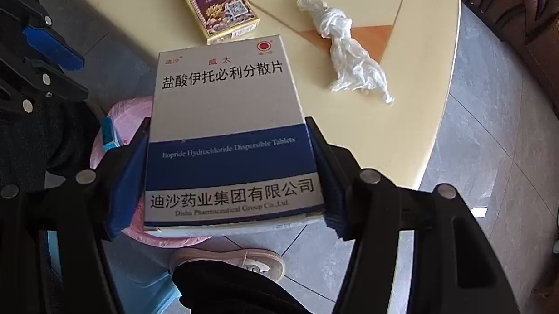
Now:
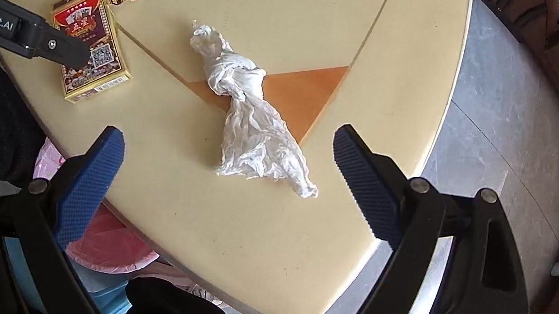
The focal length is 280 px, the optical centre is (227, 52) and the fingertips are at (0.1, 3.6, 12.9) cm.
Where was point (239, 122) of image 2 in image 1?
[341, 52]
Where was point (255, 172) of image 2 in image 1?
[360, 81]
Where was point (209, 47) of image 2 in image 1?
[314, 6]
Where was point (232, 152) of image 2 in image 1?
[342, 70]
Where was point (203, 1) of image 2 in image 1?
out of view
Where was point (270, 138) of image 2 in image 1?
[363, 61]
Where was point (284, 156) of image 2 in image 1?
[374, 72]
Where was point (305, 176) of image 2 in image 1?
[386, 87]
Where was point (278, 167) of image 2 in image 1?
[371, 79]
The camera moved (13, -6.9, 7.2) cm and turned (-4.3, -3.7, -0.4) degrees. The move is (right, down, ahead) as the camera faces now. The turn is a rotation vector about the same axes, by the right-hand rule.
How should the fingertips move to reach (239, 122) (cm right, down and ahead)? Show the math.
In image 1: (341, 52)
Lens distortion: too large to triangulate
Estimated depth ~ 19.5 cm
Right of the camera = (x - centre x) * depth / focal length = (239 - 227) * 19.5 / 280 = 0.8 cm
Down from the camera = (y - centre y) * depth / focal length = (122 - 52) * 19.5 / 280 = 4.9 cm
From the fingertips = (right, down, depth) - fingertips = (0.8, 4.9, 19.5) - (0.1, 3.6, 12.9) = (0.7, 1.3, 6.6) cm
If I closed now, would that point be between the fingertips? no
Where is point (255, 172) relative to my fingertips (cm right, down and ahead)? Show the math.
In image 1: (360, 81)
Lens distortion: too large to triangulate
Estimated depth ~ 18.5 cm
Right of the camera ~ 2.0 cm
Down from the camera ~ 8.6 cm
From the fingertips = (right, down, depth) - fingertips = (2.0, 8.6, 18.5) - (0.1, 3.6, 12.9) = (1.9, 5.0, 5.6) cm
If I closed now, would that point be between the fingertips? no
